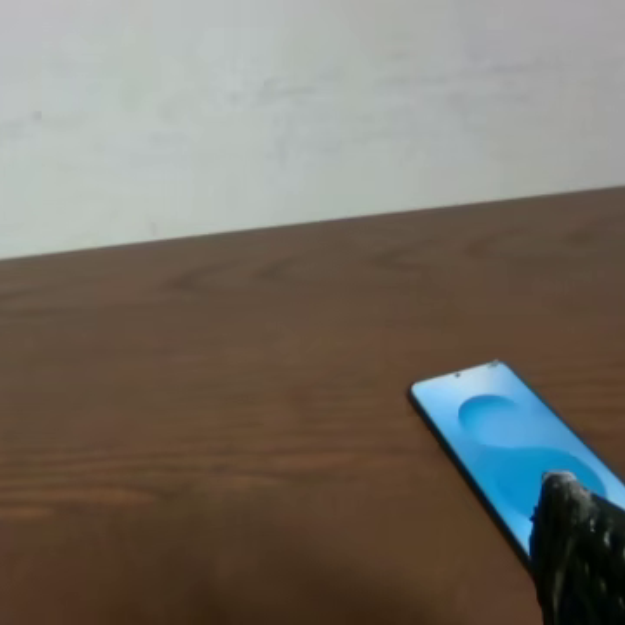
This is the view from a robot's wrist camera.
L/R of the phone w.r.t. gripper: right
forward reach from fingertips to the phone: 0.195 m
